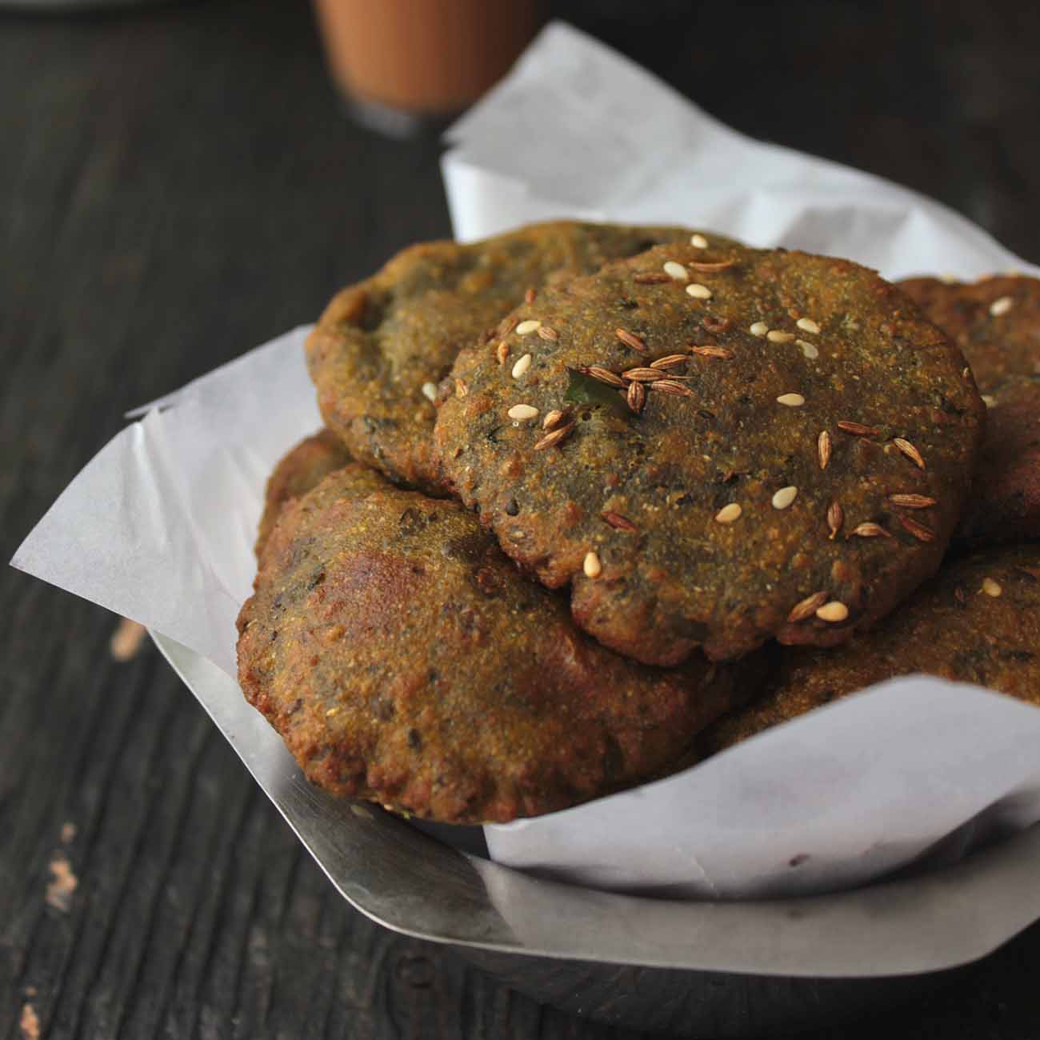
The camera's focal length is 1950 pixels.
measured depth of the green fritter seen at (718, 447) ... 0.244 meters.
camera-to-surface at (259, 685) distance ... 0.252 meters.
distance from camera to the surface at (807, 290) ... 0.263 meters.
true distance the green fritter seen at (718, 447) to the surface at (678, 516) ... 0.011 meters.
the surface at (450, 648) observed depth ... 0.243 meters.
